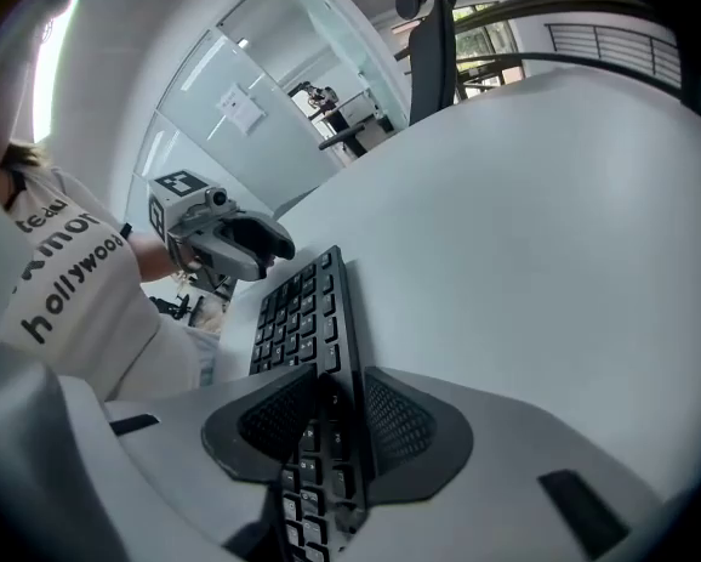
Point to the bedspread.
I don't see the bedspread anywhere in the frame.
